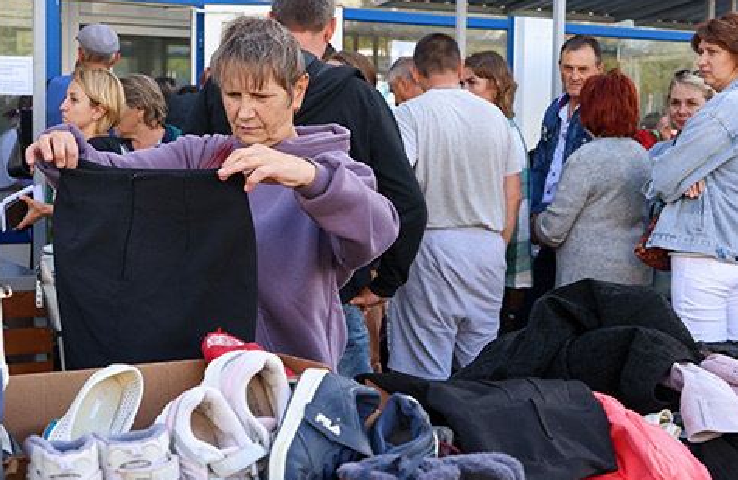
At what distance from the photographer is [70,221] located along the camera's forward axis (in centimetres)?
208

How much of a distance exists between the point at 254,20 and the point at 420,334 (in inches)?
88.0

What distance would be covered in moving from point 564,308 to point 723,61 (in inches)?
83.0

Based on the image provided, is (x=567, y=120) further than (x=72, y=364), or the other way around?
(x=567, y=120)

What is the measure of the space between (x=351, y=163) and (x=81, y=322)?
697mm

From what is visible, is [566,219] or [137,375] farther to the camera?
[566,219]

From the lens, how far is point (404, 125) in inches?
164

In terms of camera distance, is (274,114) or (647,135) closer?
(274,114)

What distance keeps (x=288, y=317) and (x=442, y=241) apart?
1.97 metres

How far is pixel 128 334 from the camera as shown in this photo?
2.08 metres

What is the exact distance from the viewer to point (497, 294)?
14.1ft

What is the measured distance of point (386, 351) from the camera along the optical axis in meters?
4.90

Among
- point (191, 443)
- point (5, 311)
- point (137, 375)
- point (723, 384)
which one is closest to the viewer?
point (191, 443)

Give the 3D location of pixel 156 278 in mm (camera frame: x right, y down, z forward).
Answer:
(-455, 83, 2079)

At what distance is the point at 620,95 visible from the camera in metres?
4.29

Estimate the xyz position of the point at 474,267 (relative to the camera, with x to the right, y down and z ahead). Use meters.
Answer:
(0.45, 0.12, 4.21)

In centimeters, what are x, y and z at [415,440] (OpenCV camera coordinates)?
(7, 30, 145)

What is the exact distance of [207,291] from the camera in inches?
82.2

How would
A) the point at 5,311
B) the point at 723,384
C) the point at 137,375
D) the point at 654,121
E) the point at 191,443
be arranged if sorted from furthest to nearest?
the point at 654,121
the point at 5,311
the point at 723,384
the point at 137,375
the point at 191,443

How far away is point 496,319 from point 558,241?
0.47 metres

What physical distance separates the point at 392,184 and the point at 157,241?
43.3 inches

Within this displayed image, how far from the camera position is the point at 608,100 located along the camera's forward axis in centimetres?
428

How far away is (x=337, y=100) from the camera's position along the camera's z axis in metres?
2.98
